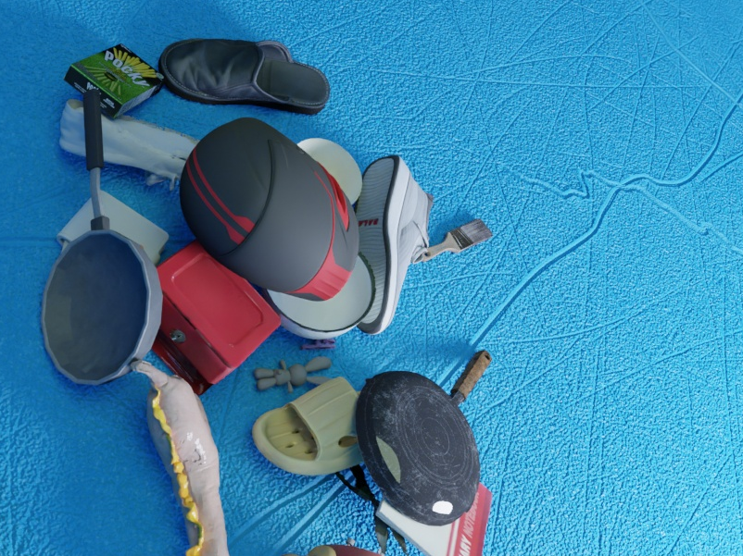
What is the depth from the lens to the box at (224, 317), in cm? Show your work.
Edges: (157, 266), (249, 356)
True size across the line of sight: about 15.8 cm
Size in the image = sqrt((249 - 157)^2 + (356 - 266)^2) = 129 px
Focal length: about 850 px
Distance from the camera = focal length * true size / size in the image = 850 * 15.8 / 129 = 104.1 cm
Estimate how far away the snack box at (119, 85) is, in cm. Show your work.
Edges: (64, 78), (163, 84)
True size across the line of sight: about 13.2 cm
Size in the image = sqrt((163 - 64)^2 + (84 - 78)^2) = 99 px
Distance from the camera = focal length * true size / size in the image = 850 * 13.2 / 99 = 113.3 cm
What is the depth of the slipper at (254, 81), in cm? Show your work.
Edges: (158, 65), (328, 82)
True size across the line of sight: about 25.0 cm
Size in the image = sqrt((328 - 158)^2 + (82 - 65)^2) = 171 px
Distance from the camera = focal length * true size / size in the image = 850 * 25.0 / 171 = 124.3 cm
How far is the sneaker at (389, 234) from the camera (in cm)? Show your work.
Edges: (384, 156), (384, 329)
True size across the line of sight: about 24.8 cm
Size in the image = 329 - 156 = 173 px
Distance from the camera = focal length * true size / size in the image = 850 * 24.8 / 173 = 121.8 cm
